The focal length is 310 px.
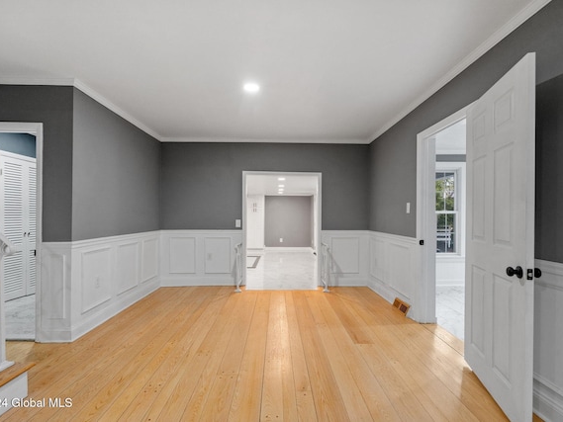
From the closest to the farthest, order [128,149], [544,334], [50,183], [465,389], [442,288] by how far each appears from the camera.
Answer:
1. [544,334]
2. [465,389]
3. [50,183]
4. [128,149]
5. [442,288]

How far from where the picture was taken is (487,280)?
2.09m

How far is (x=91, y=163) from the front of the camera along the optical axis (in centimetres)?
337

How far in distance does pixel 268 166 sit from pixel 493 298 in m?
4.01

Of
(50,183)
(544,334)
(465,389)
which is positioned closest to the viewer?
(544,334)

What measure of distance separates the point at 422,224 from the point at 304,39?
2.40 metres

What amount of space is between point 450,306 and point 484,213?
267 centimetres

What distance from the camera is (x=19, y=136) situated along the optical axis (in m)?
4.64

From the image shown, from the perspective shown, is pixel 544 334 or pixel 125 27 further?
pixel 125 27

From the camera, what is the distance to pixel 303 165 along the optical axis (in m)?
5.43

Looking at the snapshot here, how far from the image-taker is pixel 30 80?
3.07 metres

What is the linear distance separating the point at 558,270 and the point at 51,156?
13.7 feet

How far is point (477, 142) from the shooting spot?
2.26 m

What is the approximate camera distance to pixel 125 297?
4105 mm

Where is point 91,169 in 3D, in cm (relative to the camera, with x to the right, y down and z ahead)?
(-205, -45, 337)

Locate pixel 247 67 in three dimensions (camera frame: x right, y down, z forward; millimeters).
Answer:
(-300, -1292, 2773)

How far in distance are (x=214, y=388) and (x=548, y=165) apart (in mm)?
2622

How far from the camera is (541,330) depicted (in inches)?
71.9

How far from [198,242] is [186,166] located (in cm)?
135

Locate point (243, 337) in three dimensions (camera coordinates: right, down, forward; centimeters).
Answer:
(-38, 128, 311)

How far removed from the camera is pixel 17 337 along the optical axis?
3137 millimetres

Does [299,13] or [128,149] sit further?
[128,149]

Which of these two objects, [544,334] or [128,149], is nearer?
[544,334]
